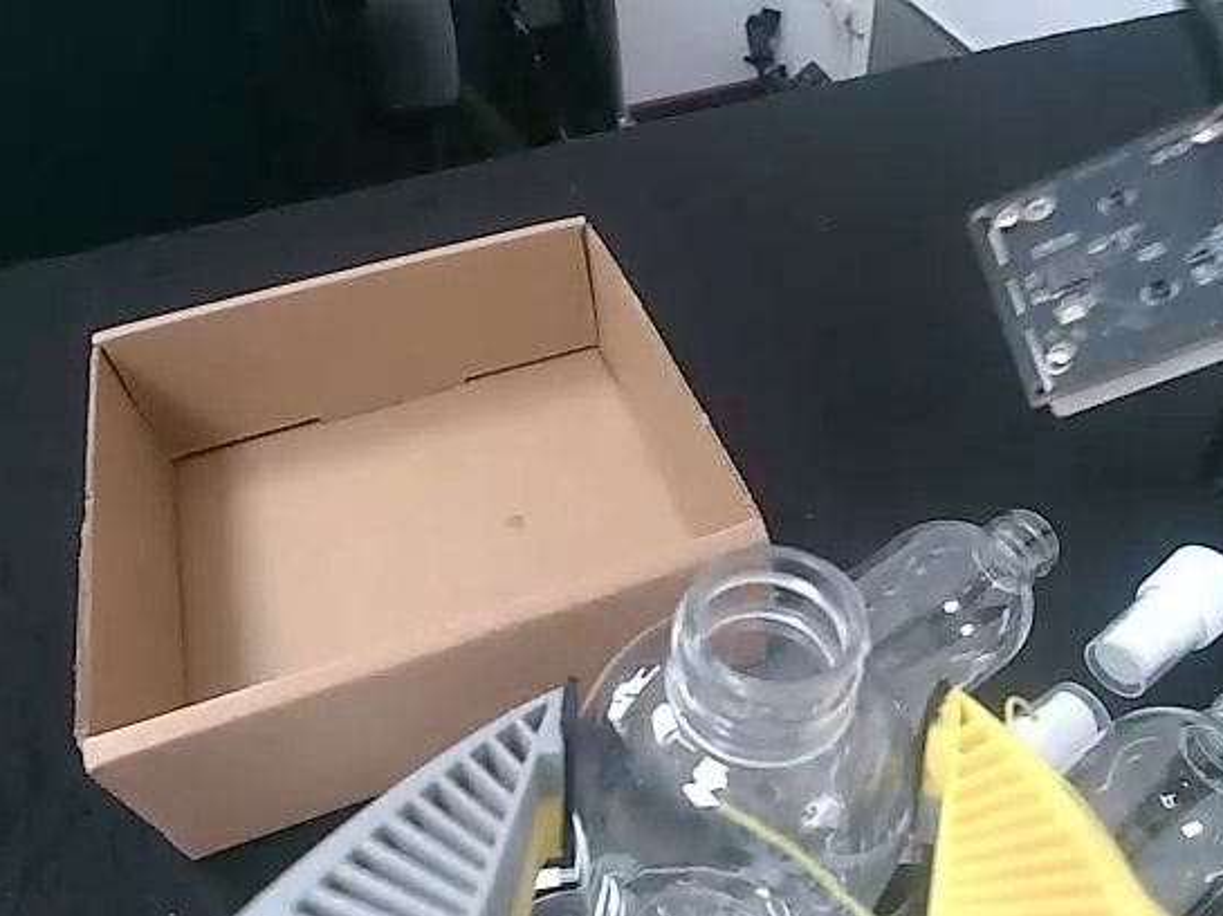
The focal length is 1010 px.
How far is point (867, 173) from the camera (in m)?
0.444
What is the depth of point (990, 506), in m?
0.314
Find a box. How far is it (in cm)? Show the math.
Pixel: (445, 719)
Opposite edges: (80, 620), (694, 399)
Size in the image = sqrt((694 - 80)^2 + (620 - 399)^2) = 653 px
Physical size ≈ 16.6 cm
Distance = focal length * physical size / size in the image = 1010 * 16.6 / 653 = 25.7 cm
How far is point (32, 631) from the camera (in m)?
0.315
